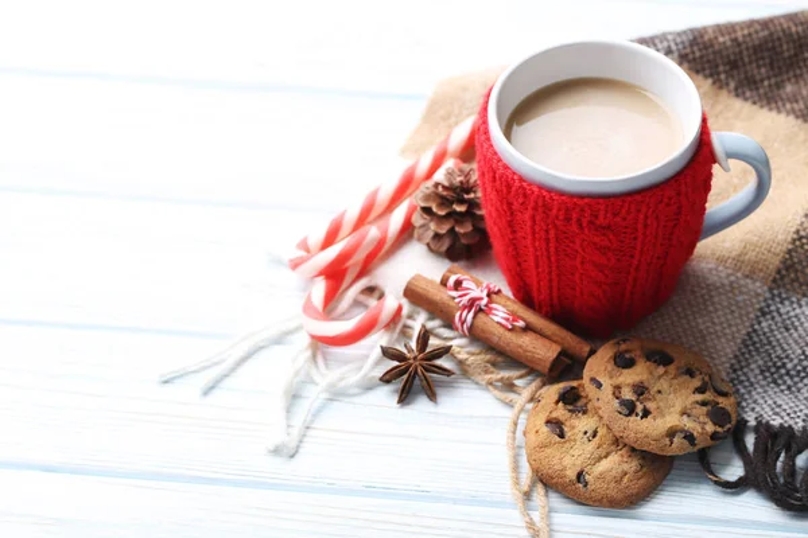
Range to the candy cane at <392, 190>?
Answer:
approx. 705 mm
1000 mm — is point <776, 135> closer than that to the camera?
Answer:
yes
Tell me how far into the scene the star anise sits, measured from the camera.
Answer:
approx. 652 mm
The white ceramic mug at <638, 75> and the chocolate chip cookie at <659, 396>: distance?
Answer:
approx. 130 mm
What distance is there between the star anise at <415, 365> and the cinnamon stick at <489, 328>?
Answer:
approx. 35 mm
